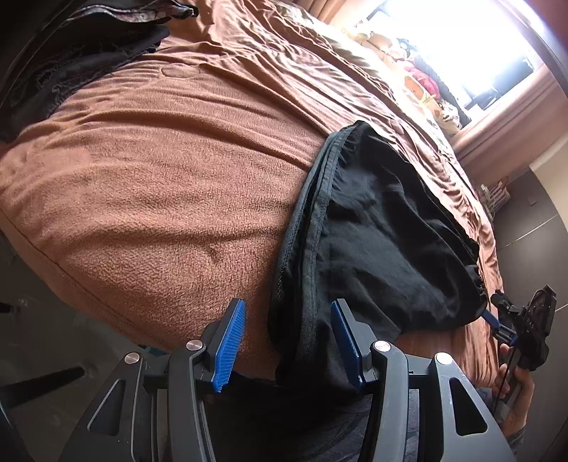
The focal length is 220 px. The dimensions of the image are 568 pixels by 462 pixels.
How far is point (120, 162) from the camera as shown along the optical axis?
0.113m

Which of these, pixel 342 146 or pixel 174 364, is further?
pixel 342 146

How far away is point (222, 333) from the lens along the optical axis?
0.083 m

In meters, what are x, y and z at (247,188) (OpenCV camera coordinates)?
(-0.028, -0.043, 0.157)

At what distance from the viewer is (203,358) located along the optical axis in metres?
0.071

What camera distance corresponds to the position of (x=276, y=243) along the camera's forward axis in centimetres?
14.9

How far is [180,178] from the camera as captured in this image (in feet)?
0.434

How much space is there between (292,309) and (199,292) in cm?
5.2

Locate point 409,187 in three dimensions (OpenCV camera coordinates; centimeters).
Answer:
(17.2, -8.3, 26.1)

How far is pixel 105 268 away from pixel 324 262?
137 mm

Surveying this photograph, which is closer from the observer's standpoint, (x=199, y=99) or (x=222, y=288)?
(x=222, y=288)

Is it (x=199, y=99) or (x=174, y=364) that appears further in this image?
(x=199, y=99)

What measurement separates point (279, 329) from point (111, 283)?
0.099 metres

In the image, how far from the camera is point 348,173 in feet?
0.719

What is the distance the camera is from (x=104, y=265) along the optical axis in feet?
0.292

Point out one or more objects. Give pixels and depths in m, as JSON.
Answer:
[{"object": "black pants", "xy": [383, 248], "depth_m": 0.190}, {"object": "brown blanket", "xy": [159, 177], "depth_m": 0.125}]

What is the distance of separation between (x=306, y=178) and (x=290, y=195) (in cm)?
3.5

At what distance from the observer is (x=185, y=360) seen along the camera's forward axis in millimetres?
66
